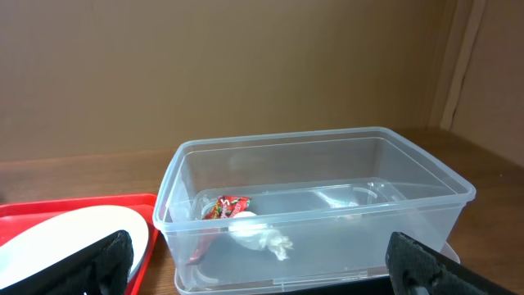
How far must the arm move sideways so the gripper is aligned with the red wrapper near (232,204)?
A. 4.2 cm to the right
B. 4.2 cm to the left
B. 4.2 cm to the left
Camera-to-red wrapper near (232,204) range?
A. 22.2 cm
B. 39.2 cm
C. 12.6 cm
D. 69.1 cm
B. 39.2 cm
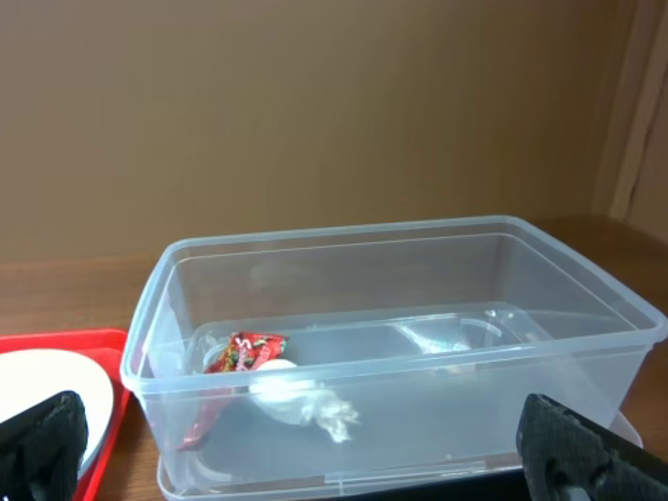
How far must the arm move sideways so the gripper is aligned with the red wrapper near (255,347)?
A. 4.2 cm to the left
B. 4.2 cm to the right
A. 4.2 cm to the left
Camera-to-red wrapper near (255,347) range?
A. 22.4 cm
B. 39.1 cm
B. 39.1 cm
